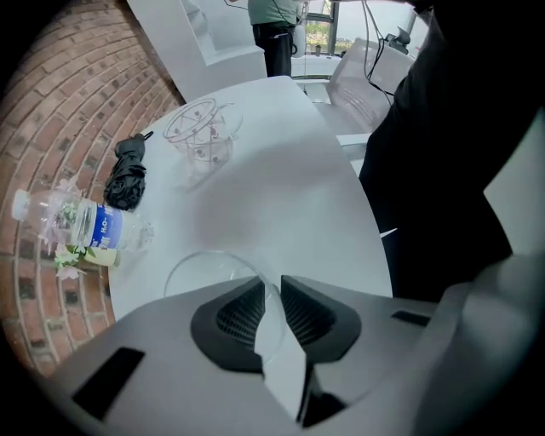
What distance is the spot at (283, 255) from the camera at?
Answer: 163 millimetres
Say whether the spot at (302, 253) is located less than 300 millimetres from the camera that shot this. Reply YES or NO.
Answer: YES
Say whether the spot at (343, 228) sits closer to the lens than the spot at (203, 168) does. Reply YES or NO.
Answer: YES
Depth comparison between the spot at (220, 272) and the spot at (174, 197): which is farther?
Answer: the spot at (174, 197)
